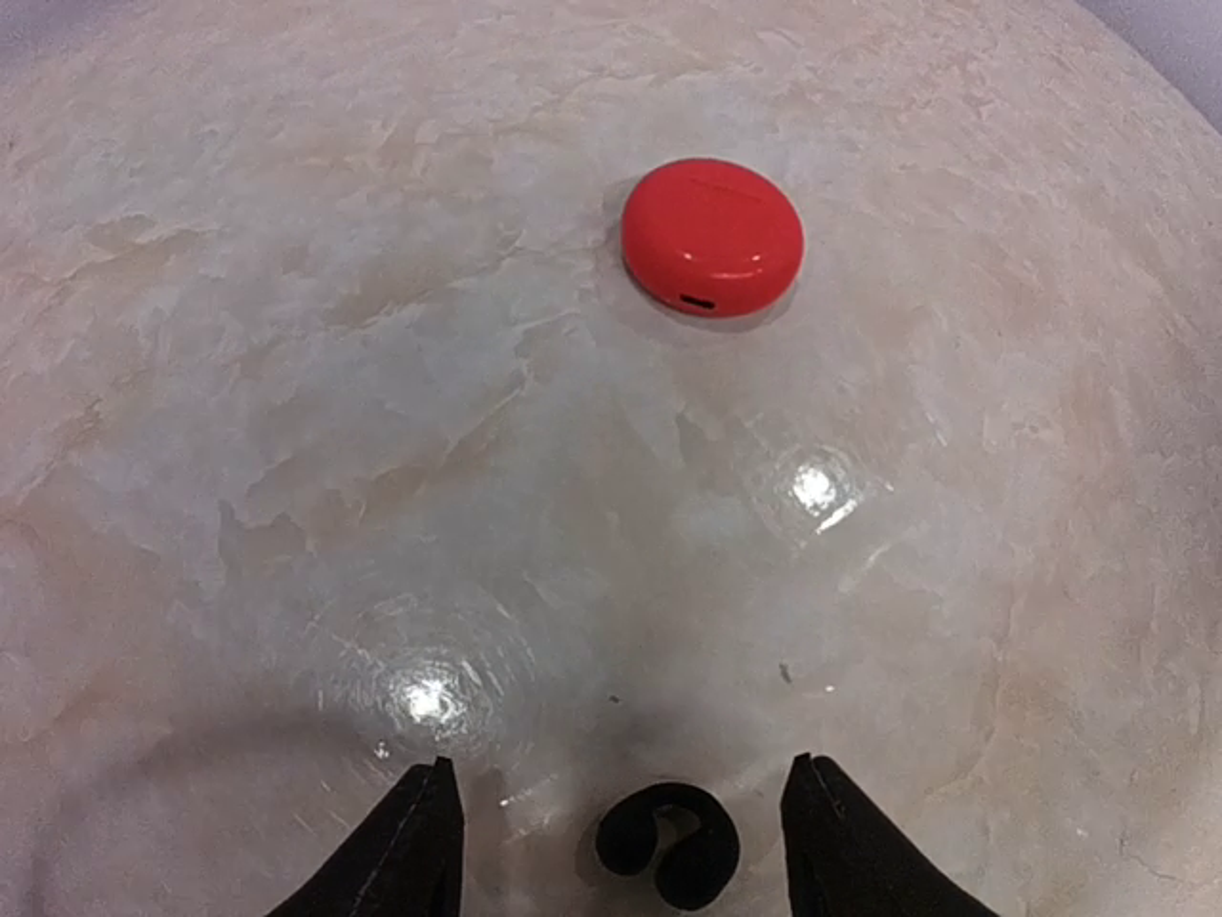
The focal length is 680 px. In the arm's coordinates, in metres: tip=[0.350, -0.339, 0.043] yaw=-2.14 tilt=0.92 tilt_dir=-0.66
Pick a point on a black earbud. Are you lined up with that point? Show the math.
Black earbud: at (697, 868)
Going straight down, the gripper lands at: (602, 789)
Gap right in the image ≈ 0.019 m
Gap up in the image ≈ -0.017 m
Image right, in the arm's axes = (cos(yaw), sin(yaw)) = (cos(-2.14), sin(-2.14)) = (-0.539, -0.842)
Image up, in the arm's axes = (-sin(yaw), cos(yaw)) = (0.842, -0.539)
Move = gap right × image right + gap up × image up = 0.019 × (-0.539, -0.842) + (-0.017) × (0.842, -0.539) = (-0.025, -0.007) m
Target = tip + move = (0.350, -0.339) + (-0.025, -0.007) = (0.325, -0.346) m
Distance to move = √((-0.025)² + (-0.007)²) = 0.026 m
Lined up (within 0.02 m)? 0.026 ≥ 0.02, so no
